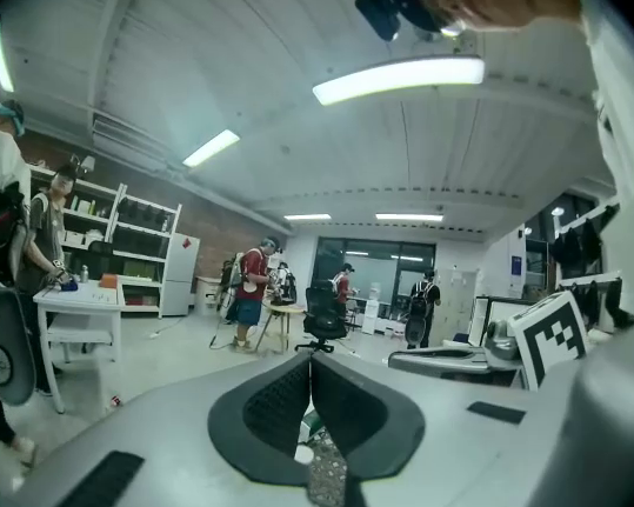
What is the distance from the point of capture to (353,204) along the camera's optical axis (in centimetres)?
342.8

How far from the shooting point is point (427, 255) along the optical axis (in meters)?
4.457

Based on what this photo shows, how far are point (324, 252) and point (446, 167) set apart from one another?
408.6 centimetres

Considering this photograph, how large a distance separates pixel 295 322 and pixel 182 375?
2.988 m

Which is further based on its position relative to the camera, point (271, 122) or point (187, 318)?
point (187, 318)

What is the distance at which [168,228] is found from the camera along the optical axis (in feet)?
8.625

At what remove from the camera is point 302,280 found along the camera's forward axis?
5.537 meters

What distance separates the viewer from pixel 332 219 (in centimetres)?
505.9

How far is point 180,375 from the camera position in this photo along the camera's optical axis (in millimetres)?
1228

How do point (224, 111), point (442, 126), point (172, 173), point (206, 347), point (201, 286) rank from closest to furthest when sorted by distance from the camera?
point (442, 126), point (224, 111), point (206, 347), point (172, 173), point (201, 286)

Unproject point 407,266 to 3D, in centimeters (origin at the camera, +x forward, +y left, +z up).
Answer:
(462.4, -249.3, -33.1)

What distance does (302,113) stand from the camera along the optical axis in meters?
1.622

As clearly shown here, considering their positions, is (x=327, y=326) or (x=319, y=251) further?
(x=319, y=251)

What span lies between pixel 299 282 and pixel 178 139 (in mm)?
4713

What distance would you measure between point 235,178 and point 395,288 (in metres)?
4.753

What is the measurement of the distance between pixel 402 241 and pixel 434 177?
2.655 m

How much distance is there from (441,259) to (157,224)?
616.2 cm

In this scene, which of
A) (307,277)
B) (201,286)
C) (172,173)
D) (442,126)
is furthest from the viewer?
(307,277)

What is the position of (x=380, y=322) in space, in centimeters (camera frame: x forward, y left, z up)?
(445.9, -173.1, -185.1)

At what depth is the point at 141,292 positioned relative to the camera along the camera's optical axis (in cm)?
226.7

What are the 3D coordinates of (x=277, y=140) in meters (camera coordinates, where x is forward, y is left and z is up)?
(2.203, 0.529, 1.560)

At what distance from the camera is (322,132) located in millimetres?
1977

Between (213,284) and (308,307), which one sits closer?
(308,307)
